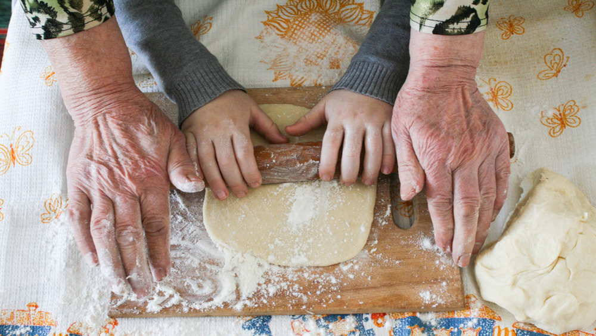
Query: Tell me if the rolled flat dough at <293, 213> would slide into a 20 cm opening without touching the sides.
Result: yes
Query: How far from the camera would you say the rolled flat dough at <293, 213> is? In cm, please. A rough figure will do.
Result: 53 cm
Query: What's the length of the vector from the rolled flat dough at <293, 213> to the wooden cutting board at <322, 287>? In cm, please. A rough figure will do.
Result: 7 cm
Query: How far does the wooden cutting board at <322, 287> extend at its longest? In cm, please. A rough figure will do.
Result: 32 cm
